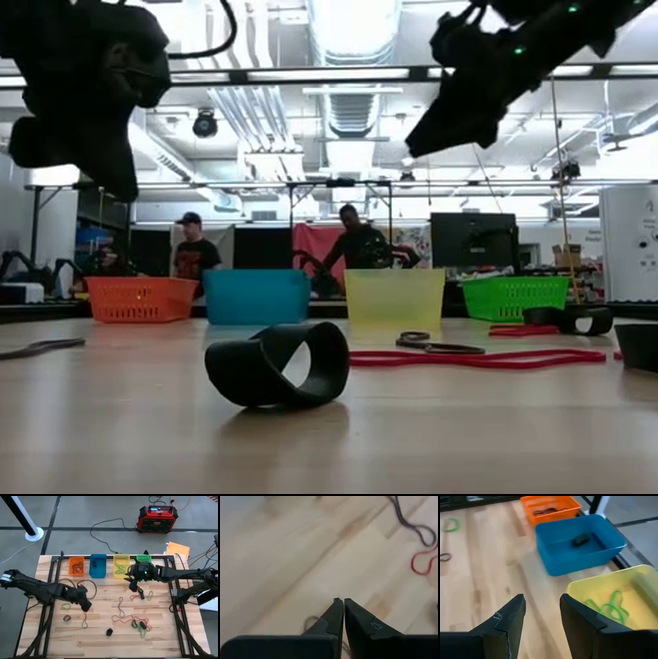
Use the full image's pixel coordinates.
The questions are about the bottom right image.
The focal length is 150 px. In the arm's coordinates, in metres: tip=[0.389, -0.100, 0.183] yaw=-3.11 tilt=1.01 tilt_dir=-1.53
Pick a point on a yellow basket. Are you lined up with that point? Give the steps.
Yellow basket: pixel (640, 594)
Where the gripper would land if lowered vertically: (537, 651)
Error right in the image ≈ 0.225 m
Error up in the image ≈ 0.109 m
Image right, in the arm's axes = (cos(yaw), sin(yaw)) = (cos(-3.11), sin(-3.11)) = (-1.000, -0.032)
Image up, in the arm's axes = (-sin(yaw), cos(yaw)) = (0.032, -1.000)
Move = error right × image right + error up × image up = 0.225 × (-1.000, -0.032) + 0.109 × (0.032, -1.000) = (-0.222, -0.116) m
Goal = tip + move = (0.389, -0.100) + (-0.222, -0.116) = (0.167, -0.216) m
Distance to move = √((-0.222)² + (-0.116)²) = 0.250 m
Lined up (within 0.02 m)? 0.250 ≥ 0.02, so no
